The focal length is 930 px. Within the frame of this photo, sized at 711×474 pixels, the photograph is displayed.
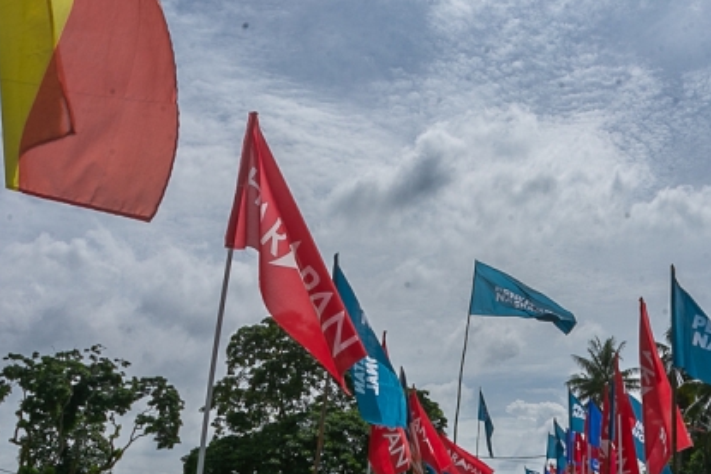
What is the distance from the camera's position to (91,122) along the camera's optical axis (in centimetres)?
426

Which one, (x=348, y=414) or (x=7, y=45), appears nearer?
(x=7, y=45)

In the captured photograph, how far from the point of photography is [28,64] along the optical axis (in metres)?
4.18

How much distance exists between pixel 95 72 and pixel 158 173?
1.60 feet

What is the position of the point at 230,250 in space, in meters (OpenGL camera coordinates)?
(-0.92, -0.12, -7.29)

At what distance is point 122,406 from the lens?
57.1 meters

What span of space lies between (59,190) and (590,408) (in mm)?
16064

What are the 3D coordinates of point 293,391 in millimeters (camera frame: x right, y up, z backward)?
(-2069, -5494, -33176)

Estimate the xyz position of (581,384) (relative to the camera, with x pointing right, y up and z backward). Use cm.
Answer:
(1544, -1005, -6127)

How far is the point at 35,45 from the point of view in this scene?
4.19 m

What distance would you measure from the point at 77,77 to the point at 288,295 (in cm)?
367

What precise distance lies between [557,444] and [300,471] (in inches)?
336

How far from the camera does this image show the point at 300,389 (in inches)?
1302

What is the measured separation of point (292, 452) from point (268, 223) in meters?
22.8

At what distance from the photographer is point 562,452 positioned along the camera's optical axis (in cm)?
2898

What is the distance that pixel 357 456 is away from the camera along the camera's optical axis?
94.6ft

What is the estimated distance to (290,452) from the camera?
96.3 feet

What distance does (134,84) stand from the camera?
422cm

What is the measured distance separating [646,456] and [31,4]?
355 inches
